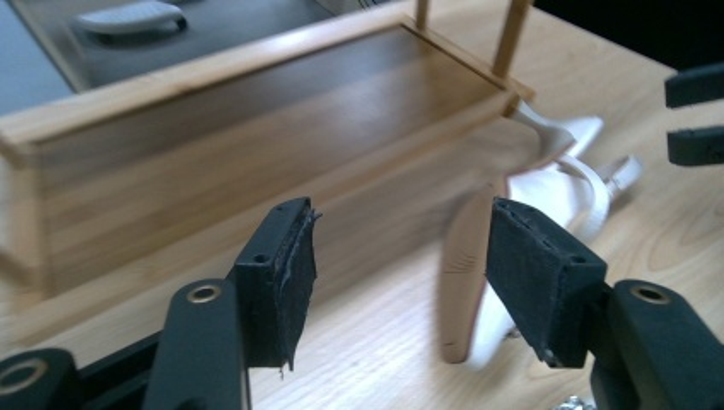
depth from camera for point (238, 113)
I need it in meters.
about 0.37 m

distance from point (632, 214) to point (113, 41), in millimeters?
about 1906 mm

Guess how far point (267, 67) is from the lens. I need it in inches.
about 17 in

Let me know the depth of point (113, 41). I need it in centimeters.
about 154 cm

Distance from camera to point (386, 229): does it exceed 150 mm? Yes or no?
yes

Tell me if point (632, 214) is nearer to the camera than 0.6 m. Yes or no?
yes

